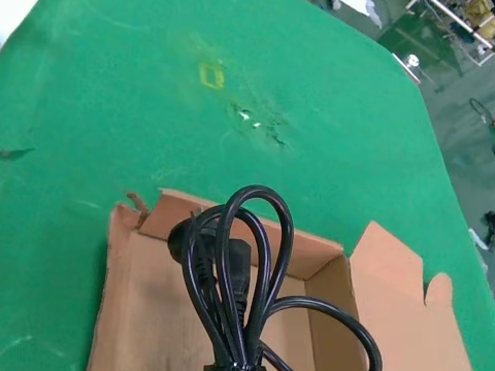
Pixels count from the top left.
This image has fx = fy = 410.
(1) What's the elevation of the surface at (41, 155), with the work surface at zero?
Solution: ~0 mm
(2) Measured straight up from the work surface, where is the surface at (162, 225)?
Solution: ~22 mm
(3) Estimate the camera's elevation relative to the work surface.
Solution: ~278 mm
